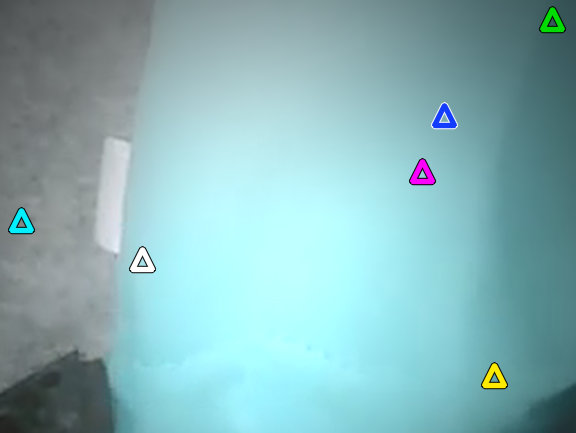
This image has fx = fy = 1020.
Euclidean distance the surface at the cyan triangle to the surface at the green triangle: 7 centimeters
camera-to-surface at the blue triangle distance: 13 centimeters
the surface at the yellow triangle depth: 14 centimeters
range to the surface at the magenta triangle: 13 centimeters
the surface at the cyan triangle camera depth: 14 centimeters
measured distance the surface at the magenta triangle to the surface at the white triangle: 4 centimeters
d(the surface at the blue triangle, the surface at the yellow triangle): 4 centimeters
